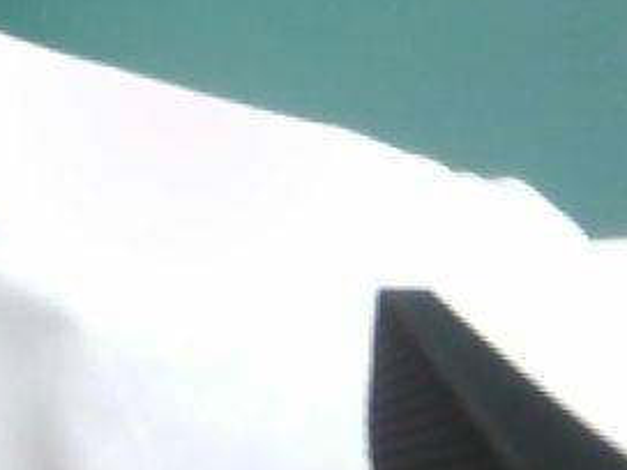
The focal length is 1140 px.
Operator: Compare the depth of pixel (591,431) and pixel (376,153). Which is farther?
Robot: pixel (376,153)
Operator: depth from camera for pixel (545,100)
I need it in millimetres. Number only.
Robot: 233
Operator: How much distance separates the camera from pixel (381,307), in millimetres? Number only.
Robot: 118
